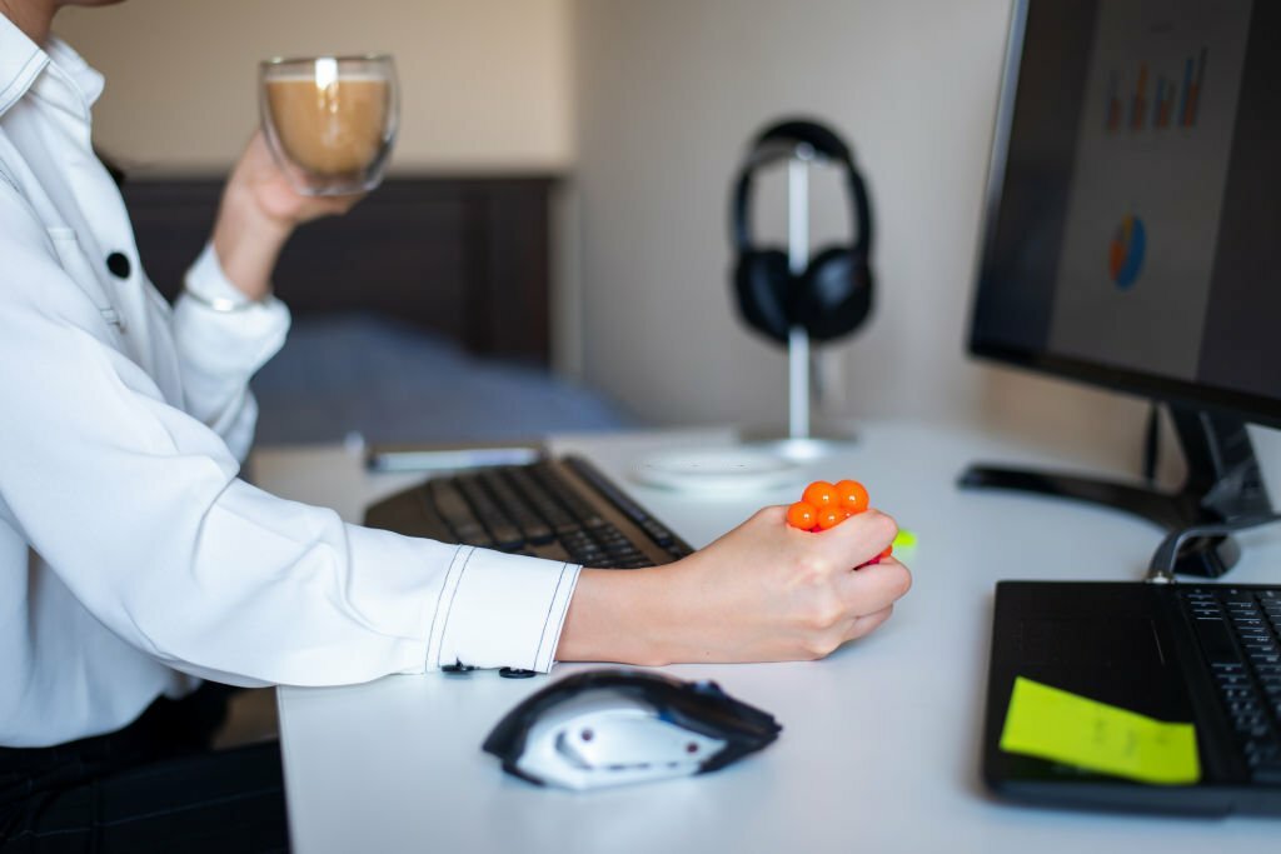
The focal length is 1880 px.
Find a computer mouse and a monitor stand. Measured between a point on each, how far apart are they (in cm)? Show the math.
Computer mouse: at (627, 732), depth ≈ 91.6 cm
Monitor stand: at (1169, 510), depth ≈ 127.2 cm
Gap in the image plane ≈ 37.5 cm
Depth gap = 127.2 - 91.6 = 35.6 cm
Total distance = √(gap in the image plane² + depth gap²) = √(37.5² + 35.6²) = 51.7 cm
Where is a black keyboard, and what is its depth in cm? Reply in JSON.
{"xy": [534, 515], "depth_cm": 122.8}
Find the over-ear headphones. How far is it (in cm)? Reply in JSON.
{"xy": [823, 274], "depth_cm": 151.6}
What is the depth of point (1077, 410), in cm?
155.0
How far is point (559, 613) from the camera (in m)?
1.021
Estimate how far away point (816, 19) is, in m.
2.039
